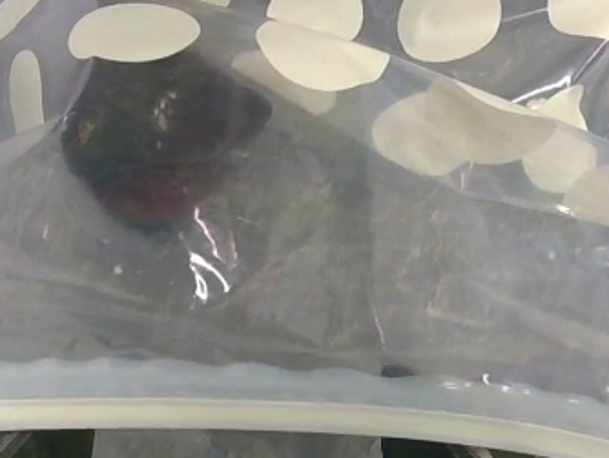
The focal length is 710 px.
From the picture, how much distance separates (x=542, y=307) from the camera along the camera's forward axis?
0.168 m

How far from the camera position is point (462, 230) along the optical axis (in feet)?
0.572

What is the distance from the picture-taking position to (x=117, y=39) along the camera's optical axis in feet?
0.511

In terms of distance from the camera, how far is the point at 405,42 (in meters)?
0.215

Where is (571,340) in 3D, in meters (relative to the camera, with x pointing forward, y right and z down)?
(0.164, 0.060, 0.025)

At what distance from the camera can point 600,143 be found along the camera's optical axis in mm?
198

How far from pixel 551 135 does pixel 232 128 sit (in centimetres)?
9.0

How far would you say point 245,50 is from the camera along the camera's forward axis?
0.159 metres

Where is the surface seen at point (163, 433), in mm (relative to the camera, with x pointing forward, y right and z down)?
(172, -35, 51)

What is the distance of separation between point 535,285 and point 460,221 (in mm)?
23

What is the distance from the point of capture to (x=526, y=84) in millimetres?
209

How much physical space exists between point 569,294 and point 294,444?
0.074 metres

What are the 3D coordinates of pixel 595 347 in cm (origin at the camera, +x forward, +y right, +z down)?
(16.4, 6.5, 2.7)

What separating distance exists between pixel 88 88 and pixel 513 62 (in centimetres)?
12.2

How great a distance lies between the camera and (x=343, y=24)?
21.7 cm

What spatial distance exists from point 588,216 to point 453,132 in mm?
39

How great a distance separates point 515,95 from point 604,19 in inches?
1.35

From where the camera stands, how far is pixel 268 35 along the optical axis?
6.41 inches
